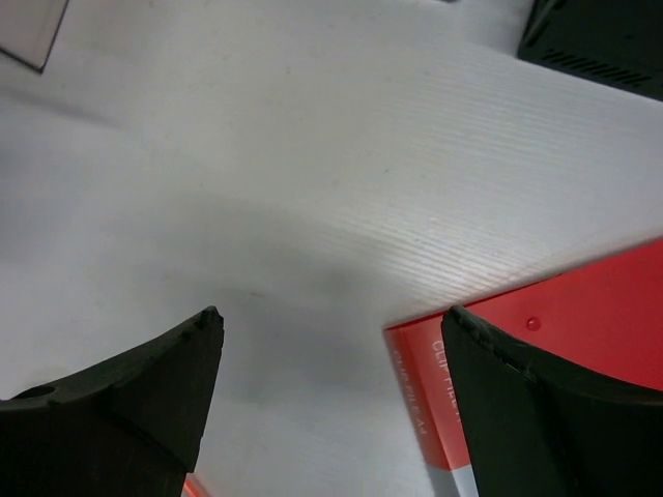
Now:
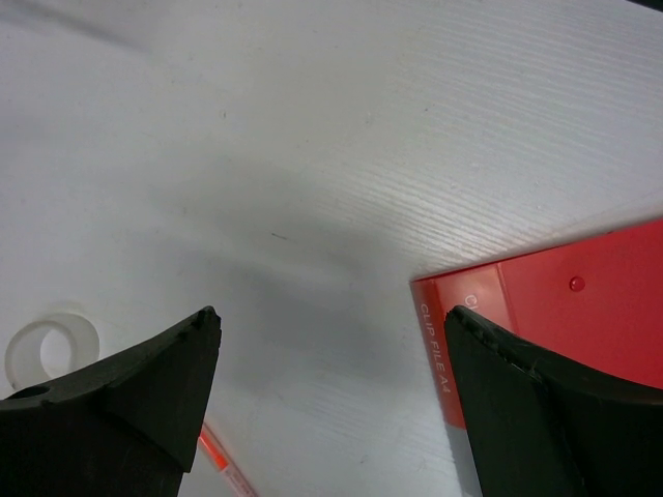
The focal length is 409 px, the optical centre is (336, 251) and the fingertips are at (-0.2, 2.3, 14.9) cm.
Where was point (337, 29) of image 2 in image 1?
[302, 102]
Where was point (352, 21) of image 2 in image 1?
[316, 94]
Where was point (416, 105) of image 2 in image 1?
[378, 166]
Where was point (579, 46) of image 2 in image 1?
[517, 109]
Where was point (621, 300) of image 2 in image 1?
[574, 337]
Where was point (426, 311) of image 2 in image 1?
[398, 357]
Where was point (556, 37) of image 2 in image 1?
[496, 103]
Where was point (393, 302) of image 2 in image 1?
[368, 350]
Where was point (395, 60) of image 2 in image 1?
[356, 128]
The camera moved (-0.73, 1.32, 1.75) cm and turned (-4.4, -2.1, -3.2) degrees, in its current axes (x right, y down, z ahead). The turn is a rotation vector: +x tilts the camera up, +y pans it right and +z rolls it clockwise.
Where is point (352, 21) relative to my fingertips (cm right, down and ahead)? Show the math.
Match in image 1: (316, 94)
Lens distortion: small, but the parallax is too slight for a reliable depth
Depth ≈ 23.3 cm
Right of the camera ≈ 0.9 cm
Down from the camera ≈ -13.3 cm
From the fingertips = (right, down, depth) - fingertips = (0.9, -13.3, 23.3) - (-0.2, 2.3, 14.9) = (1.1, -15.6, 8.4) cm
Would the fingertips close on that exact spot? no
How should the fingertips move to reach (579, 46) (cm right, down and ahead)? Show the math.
Match in image 1: (517, 109)
Lens distortion: small, but the parallax is too slight for a reliable depth
Depth ≈ 22.1 cm
Right of the camera ≈ 13.3 cm
Down from the camera ≈ -11.3 cm
From the fingertips = (right, down, depth) - fingertips = (13.3, -11.3, 22.1) - (-0.2, 2.3, 14.9) = (13.5, -13.6, 7.2) cm
Would the fingertips close on that exact spot? no
